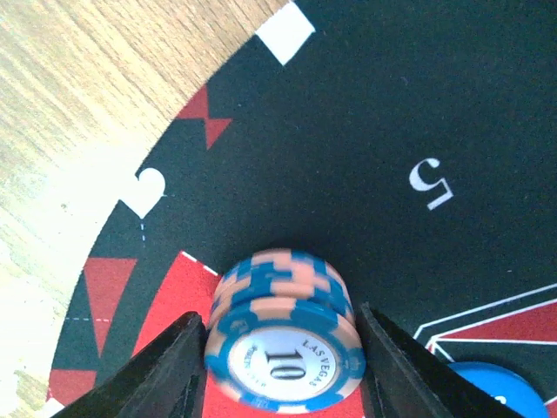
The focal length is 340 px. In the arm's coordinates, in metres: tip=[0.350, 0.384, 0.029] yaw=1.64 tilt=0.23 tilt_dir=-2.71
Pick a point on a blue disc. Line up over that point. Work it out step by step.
Blue disc: at (499, 382)
Going straight down, the gripper lands at: (281, 327)
Error right in the image ≈ 0.066 m
Error up in the image ≈ -0.022 m
Image right, in the arm's axes = (cos(yaw), sin(yaw)) = (cos(1.64), sin(1.64)) = (-0.069, 0.998)
Image up, in the arm's axes = (-sin(yaw), cos(yaw)) = (-0.998, -0.069)
Move = error right * image right + error up * image up = 0.066 * (-0.069, 0.998) + (-0.022) * (-0.998, -0.069) = (0.017, 0.067) m
Target = tip + move = (0.350, 0.384) + (0.017, 0.067) = (0.367, 0.451) m
Distance to move = sqrt(0.017^2 + 0.067^2) = 0.069 m
Already lined up (within 0.02 m)? 0.069 >= 0.02, so no
